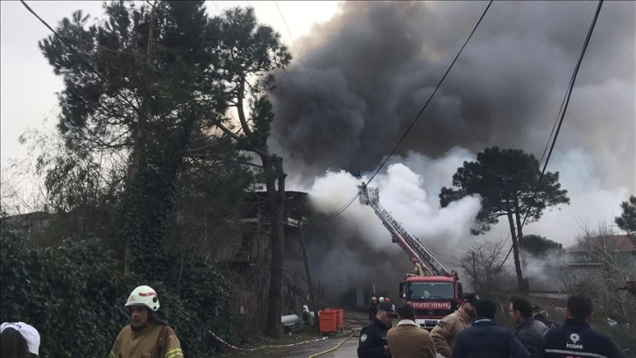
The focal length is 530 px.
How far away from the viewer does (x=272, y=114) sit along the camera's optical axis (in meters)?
17.1

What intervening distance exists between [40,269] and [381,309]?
4960 millimetres

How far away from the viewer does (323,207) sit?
31.3 metres

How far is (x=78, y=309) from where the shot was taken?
8.29 meters

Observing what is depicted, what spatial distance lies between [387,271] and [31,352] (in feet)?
102

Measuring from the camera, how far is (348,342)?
19875mm

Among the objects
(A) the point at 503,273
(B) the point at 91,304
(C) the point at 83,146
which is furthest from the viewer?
(A) the point at 503,273

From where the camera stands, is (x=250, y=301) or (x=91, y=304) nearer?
(x=91, y=304)

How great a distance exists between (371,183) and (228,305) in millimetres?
17590

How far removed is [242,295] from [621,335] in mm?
12019

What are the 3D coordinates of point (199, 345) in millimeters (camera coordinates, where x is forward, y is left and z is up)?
(12664, 2841, -3983)

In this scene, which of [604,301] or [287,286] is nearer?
[604,301]

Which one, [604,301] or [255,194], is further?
[255,194]

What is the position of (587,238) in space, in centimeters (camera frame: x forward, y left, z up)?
(2514, -1280, -283)

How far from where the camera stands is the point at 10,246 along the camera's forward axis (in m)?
6.72

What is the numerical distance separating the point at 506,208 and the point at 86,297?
26486 millimetres

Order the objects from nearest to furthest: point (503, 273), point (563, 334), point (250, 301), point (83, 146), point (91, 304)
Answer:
point (563, 334) < point (91, 304) < point (83, 146) < point (250, 301) < point (503, 273)

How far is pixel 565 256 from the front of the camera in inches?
1223

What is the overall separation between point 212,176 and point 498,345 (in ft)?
42.9

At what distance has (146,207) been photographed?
1285 centimetres

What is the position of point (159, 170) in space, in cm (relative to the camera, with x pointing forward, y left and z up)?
(1334, 398, 22)

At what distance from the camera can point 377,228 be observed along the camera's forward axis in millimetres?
30766

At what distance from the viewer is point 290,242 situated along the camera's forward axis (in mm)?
34000
